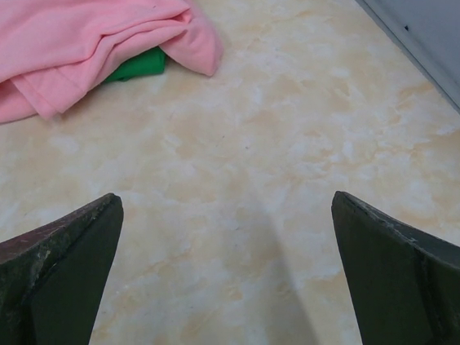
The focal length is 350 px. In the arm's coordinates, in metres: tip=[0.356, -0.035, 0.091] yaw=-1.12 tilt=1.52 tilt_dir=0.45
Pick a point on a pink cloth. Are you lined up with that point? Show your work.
Pink cloth: at (42, 18)
Spot straight below the gripper: (232, 265)
Offset right in the image ≈ -0.149 m
Offset up in the image ≈ 0.180 m
Image right, in the arm's axes = (cos(yaw), sin(yaw)) = (cos(-1.12), sin(-1.12)) = (0.436, -0.900)
Image up, in the arm's axes = (-sin(yaw), cos(yaw)) = (0.900, 0.436)
Move = offset right × image right + offset up × image up = -0.149 × (0.436, -0.900) + 0.180 × (0.900, 0.436) = (0.097, 0.213) m
New position = tip + move = (0.356, -0.035) + (0.097, 0.213) = (0.453, 0.178) m
Distance to move = √(0.097² + 0.213²) = 0.234 m
Lined up (within 0.02 m)? 0.234 ≥ 0.02, so no
